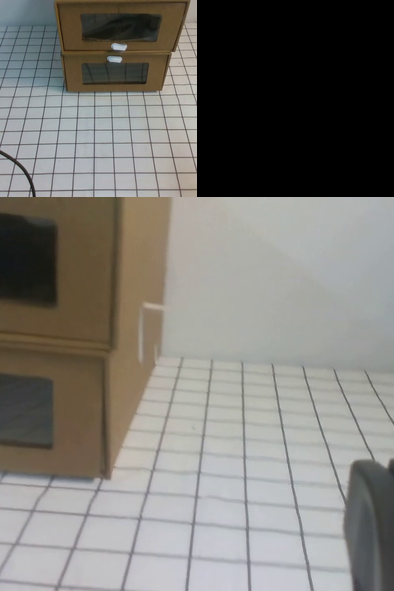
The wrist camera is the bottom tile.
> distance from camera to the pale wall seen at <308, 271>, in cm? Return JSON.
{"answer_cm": 69.9}
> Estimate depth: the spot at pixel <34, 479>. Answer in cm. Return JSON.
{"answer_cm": 47.8}
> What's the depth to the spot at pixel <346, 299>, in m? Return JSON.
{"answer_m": 0.711}
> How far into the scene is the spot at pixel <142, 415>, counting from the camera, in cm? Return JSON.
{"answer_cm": 59.9}
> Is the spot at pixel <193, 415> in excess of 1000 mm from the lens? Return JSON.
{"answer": false}
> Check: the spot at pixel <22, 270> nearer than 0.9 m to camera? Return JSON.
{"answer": true}
